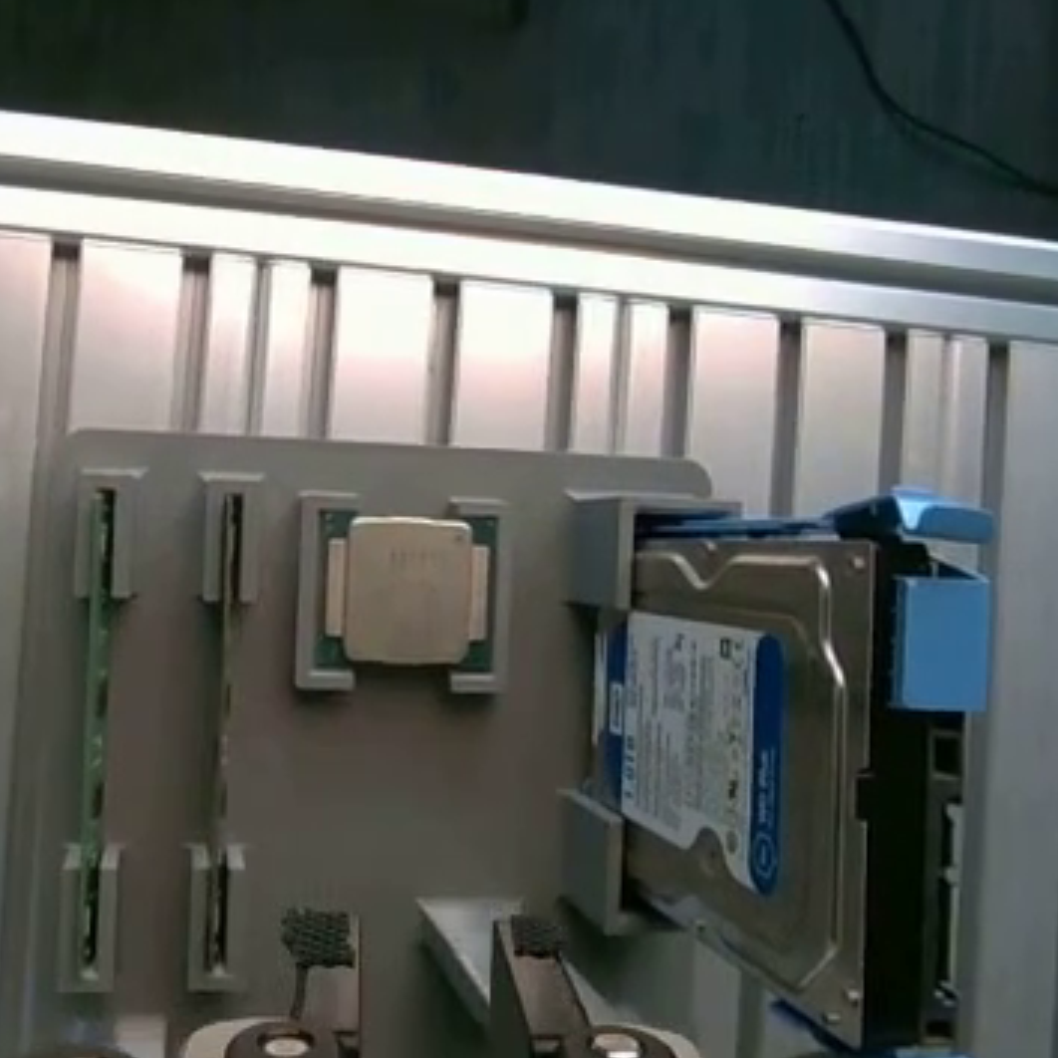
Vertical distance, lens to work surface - 367mm.
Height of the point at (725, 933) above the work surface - 103mm.
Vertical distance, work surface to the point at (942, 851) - 156mm.
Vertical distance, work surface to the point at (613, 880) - 44mm.
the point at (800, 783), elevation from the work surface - 135mm.
